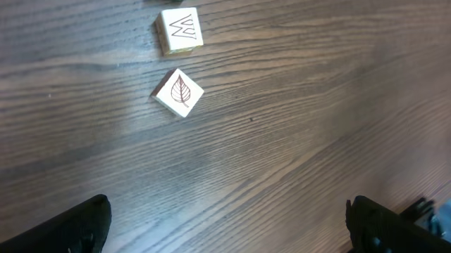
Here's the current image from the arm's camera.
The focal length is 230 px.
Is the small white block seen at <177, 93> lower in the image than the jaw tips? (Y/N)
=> N.
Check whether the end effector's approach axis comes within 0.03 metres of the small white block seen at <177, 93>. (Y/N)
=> N.
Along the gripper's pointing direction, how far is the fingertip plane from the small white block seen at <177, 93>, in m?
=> 0.110
